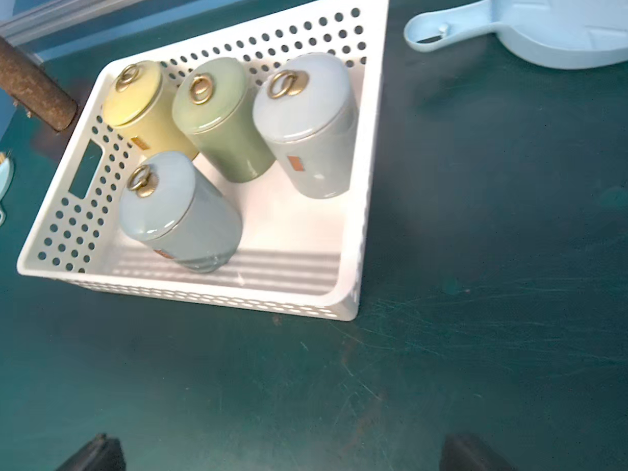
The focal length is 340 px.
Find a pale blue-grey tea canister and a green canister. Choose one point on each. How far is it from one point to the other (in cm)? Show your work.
Pale blue-grey tea canister: pixel (177, 214), depth ≈ 27.7 cm
Green canister: pixel (215, 95), depth ≈ 30.2 cm
Gap across the image ≈ 10.4 cm
Depth gap = 30.2 − 27.7 = 2.5 cm
Distance = √(gap across the image² + depth gap²) = √(10.4² + 2.5²) = 10.7 cm
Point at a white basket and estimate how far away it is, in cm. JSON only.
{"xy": [293, 270], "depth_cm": 31.5}
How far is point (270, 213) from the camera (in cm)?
34.8
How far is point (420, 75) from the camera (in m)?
0.34
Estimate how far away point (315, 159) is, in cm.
27.5
